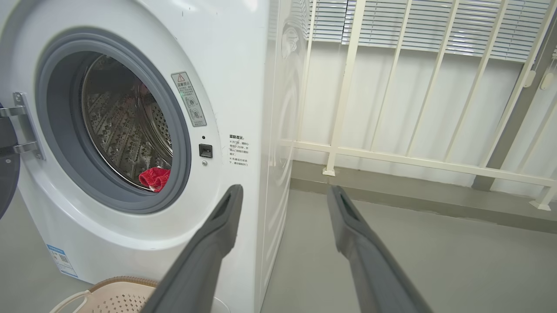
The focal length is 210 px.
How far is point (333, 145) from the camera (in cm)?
111.5
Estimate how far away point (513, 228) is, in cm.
92.8
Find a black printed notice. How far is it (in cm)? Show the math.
Location: (238, 146)
Endpoints: (238, 165), (239, 135)
Size in the image = √((239 − 238)² + (165 − 135)²) = 30 px
True size ≈ 4.5 cm
Depth = focal length × true size ÷ size in the image = 210 × 4.5 ÷ 30 = 31.5 cm
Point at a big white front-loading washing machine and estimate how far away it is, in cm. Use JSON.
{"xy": [149, 83], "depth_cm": 32.0}
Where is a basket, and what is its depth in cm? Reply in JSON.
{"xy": [119, 296], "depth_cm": 46.2}
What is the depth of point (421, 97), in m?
1.074
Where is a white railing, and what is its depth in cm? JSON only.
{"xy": [333, 149], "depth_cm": 112.4}
